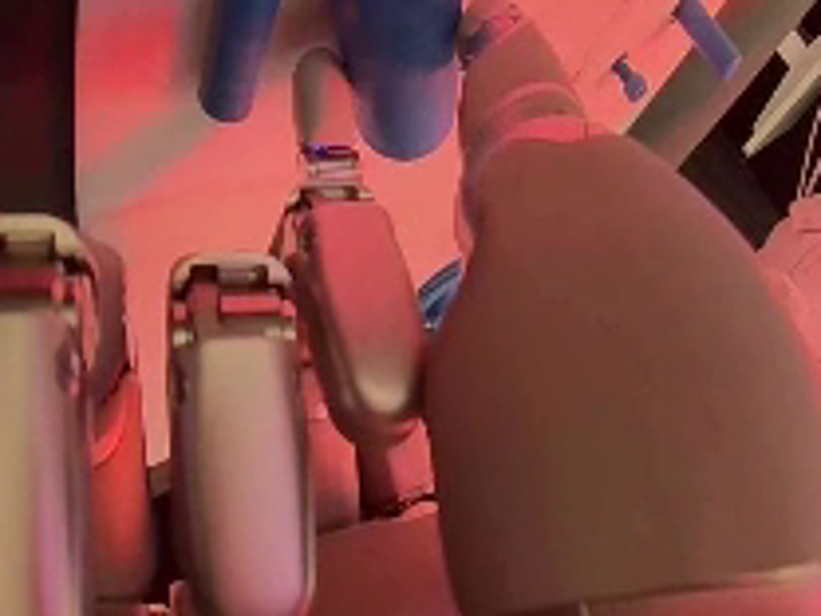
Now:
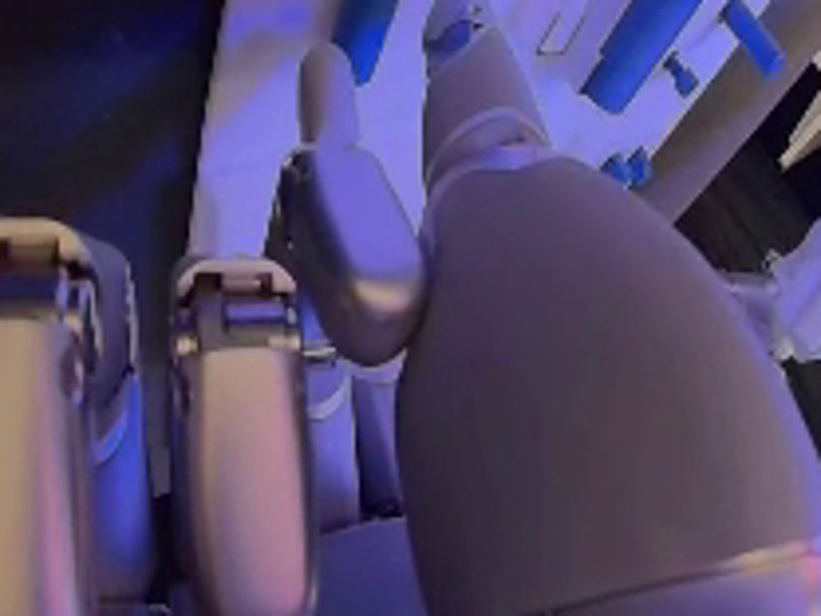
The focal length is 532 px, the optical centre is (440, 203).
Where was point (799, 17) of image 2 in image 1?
[759, 13]
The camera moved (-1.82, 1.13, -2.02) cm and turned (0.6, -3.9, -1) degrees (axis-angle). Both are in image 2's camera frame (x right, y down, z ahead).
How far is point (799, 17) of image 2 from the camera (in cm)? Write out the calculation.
Match in image 1: (759, 13)
Lens distortion: too large to triangulate
Depth by eye ≈ 43.6 cm
